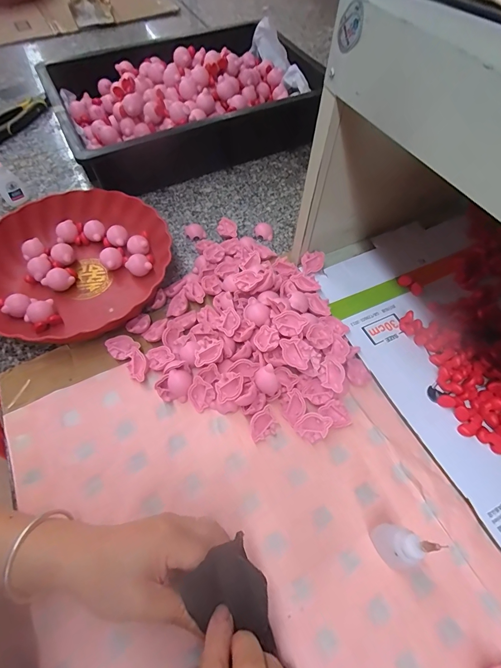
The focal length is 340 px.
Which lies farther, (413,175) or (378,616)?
(413,175)

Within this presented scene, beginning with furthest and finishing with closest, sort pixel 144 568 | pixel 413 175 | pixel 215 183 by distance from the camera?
pixel 215 183
pixel 413 175
pixel 144 568

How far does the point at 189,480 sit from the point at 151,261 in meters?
0.287

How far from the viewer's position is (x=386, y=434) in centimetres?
35.0

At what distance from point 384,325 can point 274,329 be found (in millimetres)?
137

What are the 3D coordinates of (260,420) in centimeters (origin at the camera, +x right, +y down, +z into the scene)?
(1.0, 8.9, 34.7)

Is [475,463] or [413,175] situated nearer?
[475,463]

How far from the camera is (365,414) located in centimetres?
36.0

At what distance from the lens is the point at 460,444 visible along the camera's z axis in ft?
1.107

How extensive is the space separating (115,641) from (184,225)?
47.3 centimetres

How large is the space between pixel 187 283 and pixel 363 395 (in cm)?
25.0

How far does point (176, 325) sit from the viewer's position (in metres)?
0.392

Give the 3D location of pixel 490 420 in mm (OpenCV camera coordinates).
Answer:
(241, 87, 340)

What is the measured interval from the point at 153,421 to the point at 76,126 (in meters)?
0.488

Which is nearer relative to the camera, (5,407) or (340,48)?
(340,48)

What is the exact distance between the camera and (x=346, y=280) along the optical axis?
1.412ft

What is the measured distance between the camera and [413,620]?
0.277 metres

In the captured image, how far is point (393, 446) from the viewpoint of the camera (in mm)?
344

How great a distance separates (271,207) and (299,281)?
18.1 centimetres

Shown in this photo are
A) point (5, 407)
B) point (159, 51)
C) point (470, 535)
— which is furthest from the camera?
point (159, 51)

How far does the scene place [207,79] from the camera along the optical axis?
0.535 m

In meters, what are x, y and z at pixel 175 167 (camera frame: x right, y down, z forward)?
(-0.118, -0.260, 0.528)

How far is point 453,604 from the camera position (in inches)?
11.11
